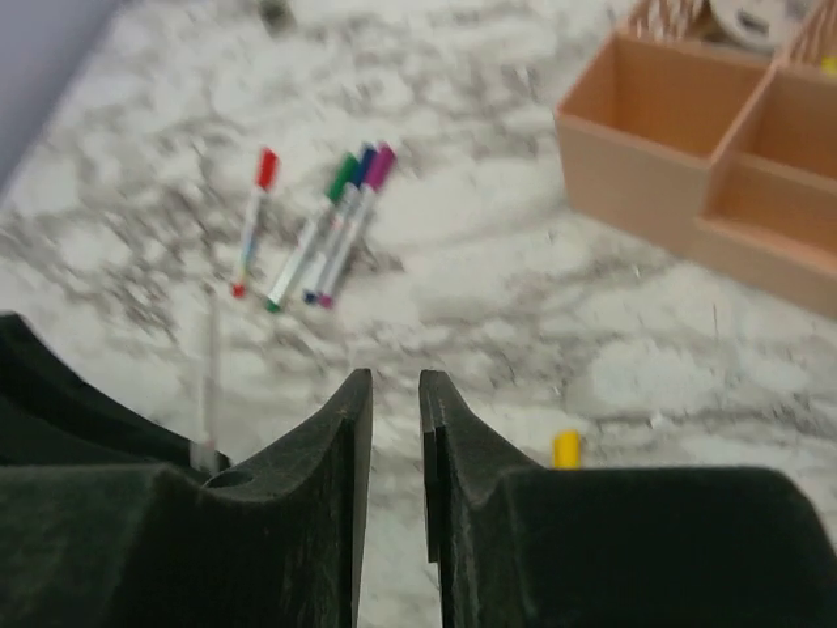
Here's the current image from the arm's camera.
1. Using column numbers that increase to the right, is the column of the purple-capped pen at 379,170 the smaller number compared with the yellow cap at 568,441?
yes
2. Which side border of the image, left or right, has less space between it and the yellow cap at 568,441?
right
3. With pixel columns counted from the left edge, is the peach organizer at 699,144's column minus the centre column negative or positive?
positive
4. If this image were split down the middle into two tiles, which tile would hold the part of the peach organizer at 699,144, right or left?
right
